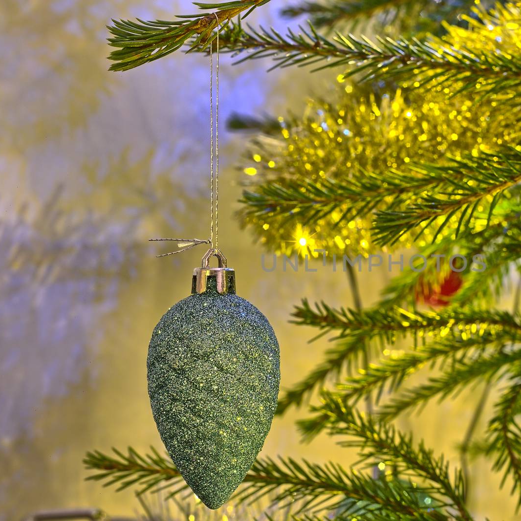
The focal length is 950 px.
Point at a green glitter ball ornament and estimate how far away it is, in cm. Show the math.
Position in the image: (212, 383)
Edge pixels: (212, 249), (212, 508)
Size in pixels = 508 - 249 = 259 px
Real size ~ 8.8 cm
Distance = focal length * real size / size in pixels = 950 * 8.8 / 259 = 32.3 cm
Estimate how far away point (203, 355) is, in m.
0.321
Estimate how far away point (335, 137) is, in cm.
46.9
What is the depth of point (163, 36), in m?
0.283
